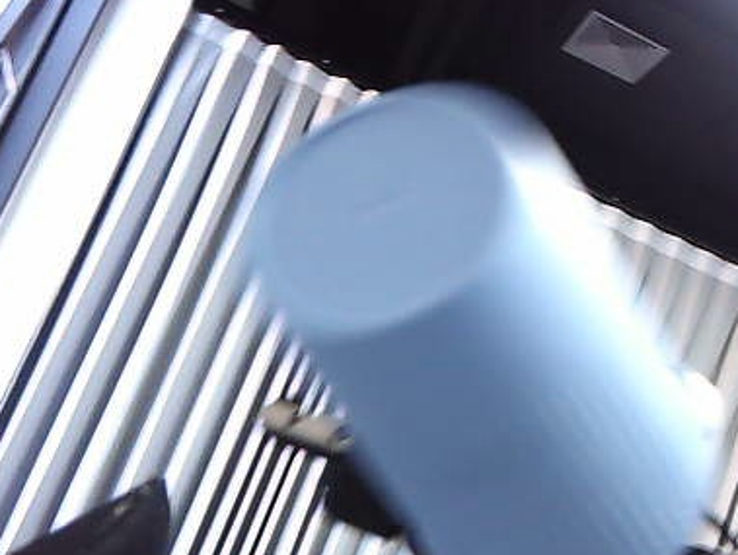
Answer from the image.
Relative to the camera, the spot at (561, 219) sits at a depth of 0.26 metres.
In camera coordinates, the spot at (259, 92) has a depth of 2.82 metres.
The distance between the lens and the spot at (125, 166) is 2.71 metres.
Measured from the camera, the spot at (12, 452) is 2.59 metres away.
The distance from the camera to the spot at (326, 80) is 2.84 metres.
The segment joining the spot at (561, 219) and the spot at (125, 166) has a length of 2.58 metres.
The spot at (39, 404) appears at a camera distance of 2.62 metres.
